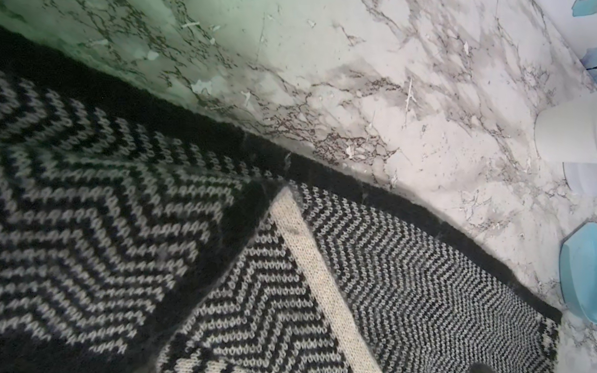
Comparing how far the spot at pixel [501, 59] and the spot at pixel [178, 210] are from the camera, the farther is the spot at pixel [501, 59].
Seen from the camera, the spot at pixel [111, 251] lies at a depth of 0.14 m.
The spot at pixel [178, 210] and the spot at pixel [69, 264] are 0.05 m apart.
Checking the spot at pixel [69, 264] against the spot at pixel [446, 53], the farther from the camera turns out to be the spot at pixel [446, 53].
Looking through the camera, the spot at pixel [144, 323] is about 0.15 m away.
The range from the camera to the spot at pixel [122, 277] is 0.15 m.
Taking depth into account, the spot at pixel [446, 53] and the spot at pixel [501, 59] are 0.11 m apart.
